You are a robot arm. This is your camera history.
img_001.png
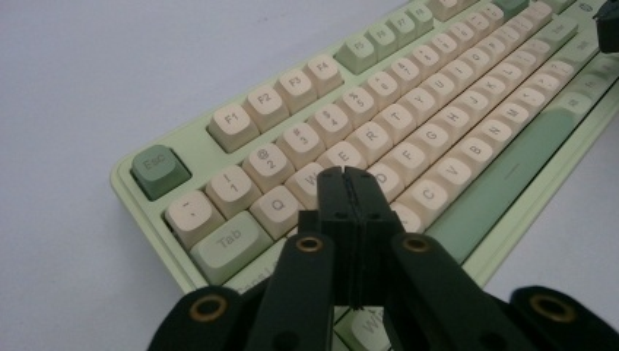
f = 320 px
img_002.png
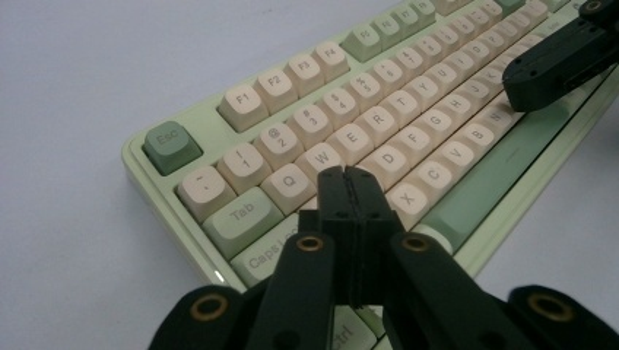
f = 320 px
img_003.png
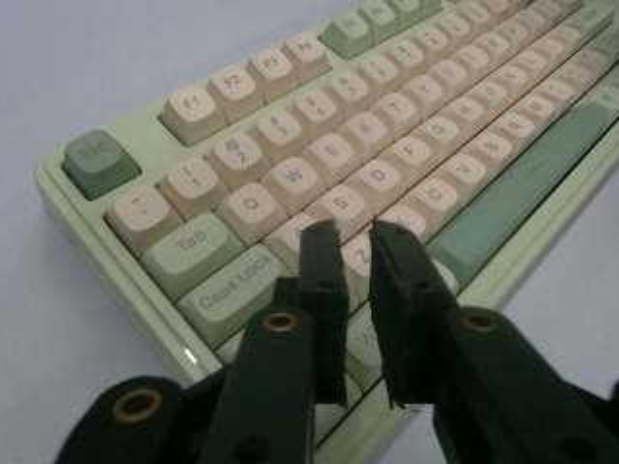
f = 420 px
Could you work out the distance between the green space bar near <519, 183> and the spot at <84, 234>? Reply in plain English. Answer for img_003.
They're about 15.3cm apart.
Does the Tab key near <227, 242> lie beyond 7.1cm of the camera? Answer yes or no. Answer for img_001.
yes
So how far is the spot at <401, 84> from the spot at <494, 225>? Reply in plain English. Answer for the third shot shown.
About 7.7cm, straight-line.
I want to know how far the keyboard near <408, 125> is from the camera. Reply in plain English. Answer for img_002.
It's 16.5cm away.
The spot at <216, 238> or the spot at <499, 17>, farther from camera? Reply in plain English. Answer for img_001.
The spot at <499, 17>, by depth.
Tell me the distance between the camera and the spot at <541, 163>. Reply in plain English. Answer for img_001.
15.2cm or so.
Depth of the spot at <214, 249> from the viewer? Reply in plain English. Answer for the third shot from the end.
The depth is 11.8cm.
